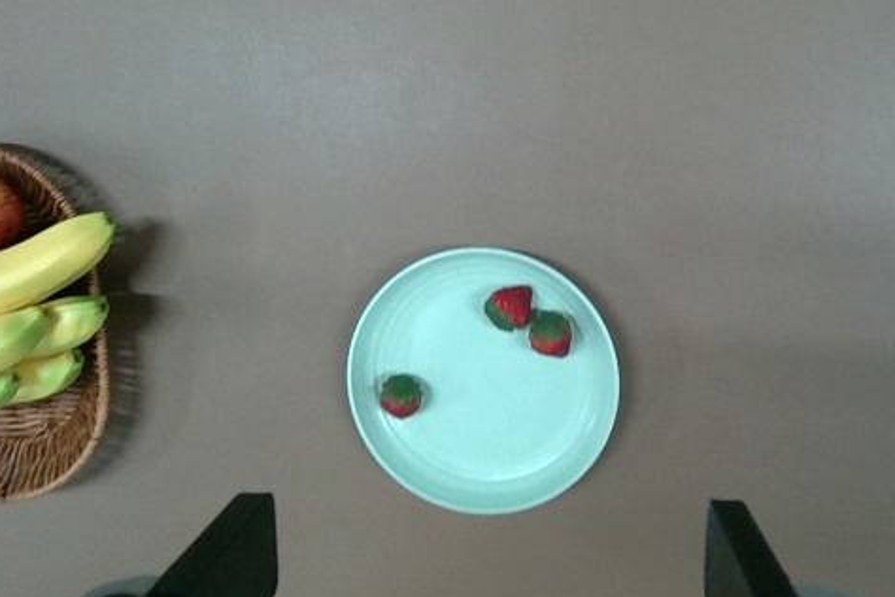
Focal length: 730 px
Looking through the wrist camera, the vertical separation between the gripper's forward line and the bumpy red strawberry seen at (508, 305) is 0.1 inches up.
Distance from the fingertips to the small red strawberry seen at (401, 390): 15.2 inches.
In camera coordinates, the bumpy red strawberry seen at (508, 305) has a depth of 20.4 inches.
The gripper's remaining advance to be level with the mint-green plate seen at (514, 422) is 15.0 inches.
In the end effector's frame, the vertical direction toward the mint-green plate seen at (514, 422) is down.
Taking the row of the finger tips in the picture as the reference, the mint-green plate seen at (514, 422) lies above it.
